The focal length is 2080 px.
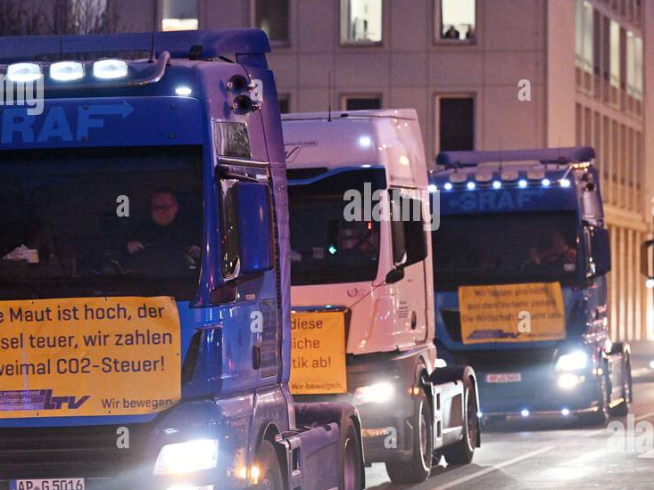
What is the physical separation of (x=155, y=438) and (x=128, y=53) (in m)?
3.06

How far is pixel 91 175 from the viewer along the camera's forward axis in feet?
40.5

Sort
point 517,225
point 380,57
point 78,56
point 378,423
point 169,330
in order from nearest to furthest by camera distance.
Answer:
1. point 169,330
2. point 78,56
3. point 378,423
4. point 517,225
5. point 380,57

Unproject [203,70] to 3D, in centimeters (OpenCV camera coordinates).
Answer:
(-75, -106, 1266)

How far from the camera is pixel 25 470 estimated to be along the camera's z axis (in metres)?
12.1

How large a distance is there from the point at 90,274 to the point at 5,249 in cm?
52

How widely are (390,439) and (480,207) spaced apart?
8.24 m

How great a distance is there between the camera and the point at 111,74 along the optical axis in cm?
1265

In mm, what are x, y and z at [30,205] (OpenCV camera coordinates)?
(-1736, -233, 12256)

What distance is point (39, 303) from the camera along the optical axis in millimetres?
12112

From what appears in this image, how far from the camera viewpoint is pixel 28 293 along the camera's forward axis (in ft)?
39.8

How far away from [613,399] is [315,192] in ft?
37.4

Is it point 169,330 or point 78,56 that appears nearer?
point 169,330

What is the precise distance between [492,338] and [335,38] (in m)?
39.3

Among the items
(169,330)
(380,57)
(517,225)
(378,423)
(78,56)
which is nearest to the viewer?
(169,330)

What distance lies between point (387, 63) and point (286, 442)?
52507mm

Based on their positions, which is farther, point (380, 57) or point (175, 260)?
point (380, 57)

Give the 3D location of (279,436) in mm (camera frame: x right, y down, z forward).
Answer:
(-304, 1235, 13373)

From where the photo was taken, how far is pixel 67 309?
12.1 m

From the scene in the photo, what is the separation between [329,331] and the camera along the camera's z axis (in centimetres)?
1810

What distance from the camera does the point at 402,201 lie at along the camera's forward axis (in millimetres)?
19145

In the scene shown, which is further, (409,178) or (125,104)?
(409,178)

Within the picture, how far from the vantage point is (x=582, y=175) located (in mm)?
27737
